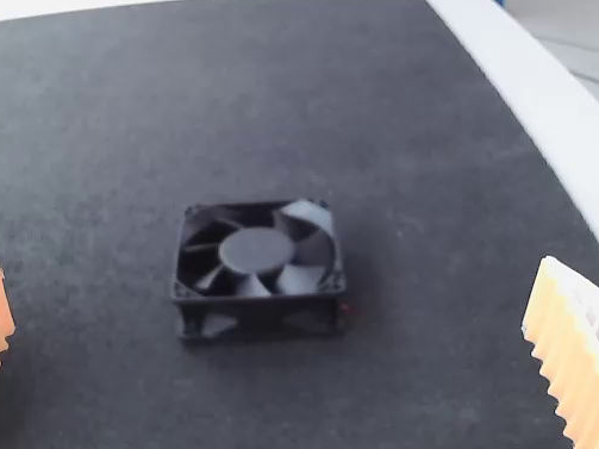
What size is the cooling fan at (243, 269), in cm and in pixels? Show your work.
Physical span ≈ 9.2 cm
Opposite edges: (175, 272), (342, 265)
Span in the image = √((342 − 175)² + (272 − 265)²) = 167 px
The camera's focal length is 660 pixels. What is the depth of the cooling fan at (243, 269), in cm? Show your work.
Depth = focal length × physical span / span in the image = 660 × 9.2 / 167 = 36.4 cm
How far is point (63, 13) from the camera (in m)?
0.93
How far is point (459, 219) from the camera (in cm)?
44.0
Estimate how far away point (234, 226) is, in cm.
40.0
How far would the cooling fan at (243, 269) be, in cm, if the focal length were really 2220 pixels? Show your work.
Depth = focal length × physical span / span in the image = 2220 × 9.2 / 167 = 122.3 cm
